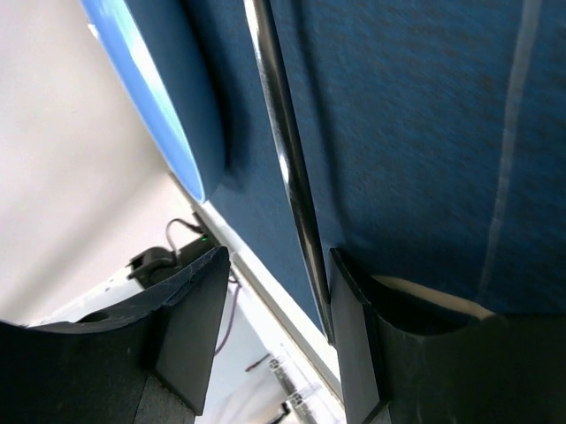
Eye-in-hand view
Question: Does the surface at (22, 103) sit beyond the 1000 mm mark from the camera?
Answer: No.

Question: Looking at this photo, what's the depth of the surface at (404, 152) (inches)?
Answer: 3.0 in.

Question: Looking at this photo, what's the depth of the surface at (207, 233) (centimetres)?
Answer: 64.4 cm.

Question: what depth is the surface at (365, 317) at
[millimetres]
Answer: 76 mm.

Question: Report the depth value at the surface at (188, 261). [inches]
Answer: 24.0 in.

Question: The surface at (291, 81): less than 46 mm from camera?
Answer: No.

